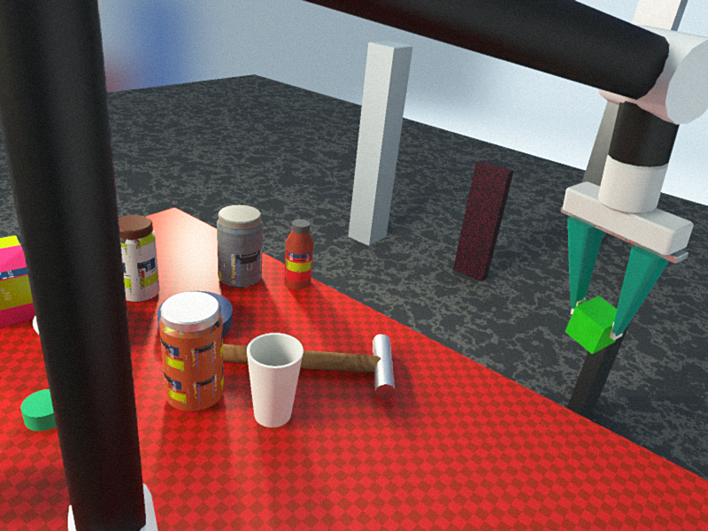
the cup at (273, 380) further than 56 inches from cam no
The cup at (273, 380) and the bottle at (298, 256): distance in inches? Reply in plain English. My estimate is 13.1 inches.
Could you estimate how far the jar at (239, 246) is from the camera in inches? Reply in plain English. Maybe 36.2 inches.
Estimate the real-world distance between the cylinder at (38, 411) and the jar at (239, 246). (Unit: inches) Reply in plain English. Best guess: 14.9 inches.
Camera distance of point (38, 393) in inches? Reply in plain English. Around 26.7 inches.
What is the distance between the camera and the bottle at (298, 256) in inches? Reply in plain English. Approximately 37.3 inches.
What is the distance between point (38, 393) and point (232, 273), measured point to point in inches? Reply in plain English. Close to 13.7 inches.
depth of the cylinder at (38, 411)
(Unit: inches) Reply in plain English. 25.7 inches, roughly.
